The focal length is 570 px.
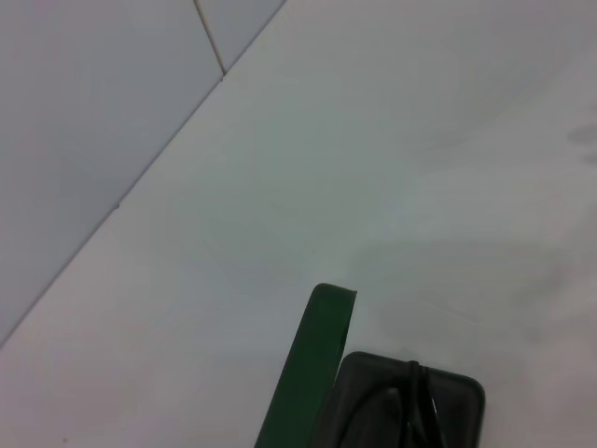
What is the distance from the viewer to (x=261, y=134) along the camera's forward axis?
39.7 centimetres

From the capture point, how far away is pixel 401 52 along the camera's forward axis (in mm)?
418

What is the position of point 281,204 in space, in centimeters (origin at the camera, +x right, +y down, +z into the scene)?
(-0.7, -1.4, 35.4)

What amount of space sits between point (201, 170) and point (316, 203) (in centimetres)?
9.0

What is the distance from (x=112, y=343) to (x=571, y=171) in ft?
0.898

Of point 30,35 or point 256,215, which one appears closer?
point 30,35

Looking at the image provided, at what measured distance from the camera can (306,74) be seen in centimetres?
42.8

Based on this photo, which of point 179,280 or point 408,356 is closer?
point 408,356

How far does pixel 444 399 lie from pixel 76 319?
215 mm

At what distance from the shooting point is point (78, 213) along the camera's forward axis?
360 mm

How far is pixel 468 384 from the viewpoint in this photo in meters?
0.248

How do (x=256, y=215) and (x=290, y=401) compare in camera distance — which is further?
(x=256, y=215)

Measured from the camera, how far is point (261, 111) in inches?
16.24

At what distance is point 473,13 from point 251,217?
0.768 ft

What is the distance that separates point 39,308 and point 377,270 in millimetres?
207

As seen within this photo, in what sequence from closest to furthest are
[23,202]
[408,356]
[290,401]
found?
1. [290,401]
2. [408,356]
3. [23,202]

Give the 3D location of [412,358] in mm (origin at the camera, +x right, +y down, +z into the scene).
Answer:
(58, 63, 274)

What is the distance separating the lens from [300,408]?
0.634 feet

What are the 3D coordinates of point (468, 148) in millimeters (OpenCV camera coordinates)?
(107, -47, 346)

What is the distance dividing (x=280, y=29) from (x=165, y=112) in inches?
5.29

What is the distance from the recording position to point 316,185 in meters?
0.357

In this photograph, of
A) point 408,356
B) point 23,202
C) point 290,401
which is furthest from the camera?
point 23,202

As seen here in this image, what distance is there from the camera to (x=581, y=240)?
0.291 metres
